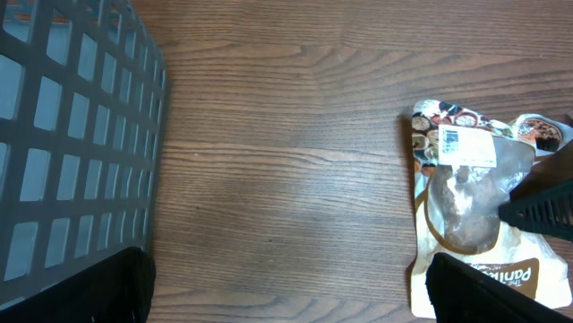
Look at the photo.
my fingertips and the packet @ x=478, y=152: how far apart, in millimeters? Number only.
292

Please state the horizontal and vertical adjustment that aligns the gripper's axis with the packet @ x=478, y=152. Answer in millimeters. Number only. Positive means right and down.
(200, 52)

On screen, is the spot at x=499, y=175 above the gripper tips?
yes

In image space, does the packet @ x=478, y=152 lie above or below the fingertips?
above

